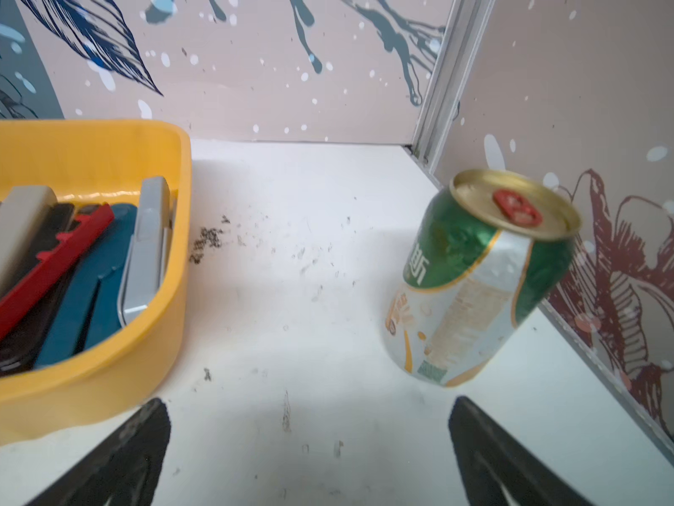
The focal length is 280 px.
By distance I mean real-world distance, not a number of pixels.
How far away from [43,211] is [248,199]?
0.173 m

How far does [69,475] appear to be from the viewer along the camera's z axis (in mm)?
58

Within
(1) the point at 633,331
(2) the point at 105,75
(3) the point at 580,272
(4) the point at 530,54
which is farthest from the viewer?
(2) the point at 105,75

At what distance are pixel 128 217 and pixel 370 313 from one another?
0.208 meters

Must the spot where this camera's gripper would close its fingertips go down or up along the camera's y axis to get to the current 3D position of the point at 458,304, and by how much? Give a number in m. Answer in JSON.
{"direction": "up", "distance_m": 0.027}

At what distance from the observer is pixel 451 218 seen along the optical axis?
13.3cm

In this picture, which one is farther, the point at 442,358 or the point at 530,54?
the point at 530,54

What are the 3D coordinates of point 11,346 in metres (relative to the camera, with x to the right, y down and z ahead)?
(-0.171, 0.046, 0.132)

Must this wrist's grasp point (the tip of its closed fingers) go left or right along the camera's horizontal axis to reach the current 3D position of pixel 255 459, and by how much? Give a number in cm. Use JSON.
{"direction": "left", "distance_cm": 3.4}

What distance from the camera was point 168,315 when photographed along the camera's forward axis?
0.123 meters

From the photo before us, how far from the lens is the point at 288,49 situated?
15.80 inches

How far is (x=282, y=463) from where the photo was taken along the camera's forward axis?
0.482ft

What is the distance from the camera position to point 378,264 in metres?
0.268

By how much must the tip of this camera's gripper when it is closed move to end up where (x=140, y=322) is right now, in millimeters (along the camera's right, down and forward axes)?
(-72, -23, 13)

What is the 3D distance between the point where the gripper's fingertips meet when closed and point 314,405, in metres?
0.083

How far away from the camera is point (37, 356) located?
13.6 cm

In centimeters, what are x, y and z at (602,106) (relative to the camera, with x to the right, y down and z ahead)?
(22.8, -11.9, 26.9)

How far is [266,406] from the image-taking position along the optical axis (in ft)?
0.541

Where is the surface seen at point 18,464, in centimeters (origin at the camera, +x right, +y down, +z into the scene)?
(-15.5, 9.6, 12.3)

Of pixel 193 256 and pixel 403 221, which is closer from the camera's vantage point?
pixel 193 256

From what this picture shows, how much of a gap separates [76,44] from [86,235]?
33.4 centimetres

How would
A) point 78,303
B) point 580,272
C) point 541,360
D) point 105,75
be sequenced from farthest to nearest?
1. point 105,75
2. point 580,272
3. point 541,360
4. point 78,303

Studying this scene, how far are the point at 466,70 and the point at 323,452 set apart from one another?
1.611ft

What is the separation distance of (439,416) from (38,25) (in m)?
0.582

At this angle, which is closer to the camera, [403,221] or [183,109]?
[403,221]

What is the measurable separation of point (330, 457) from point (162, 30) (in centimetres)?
48.6

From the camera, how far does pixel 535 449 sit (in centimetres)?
17.7
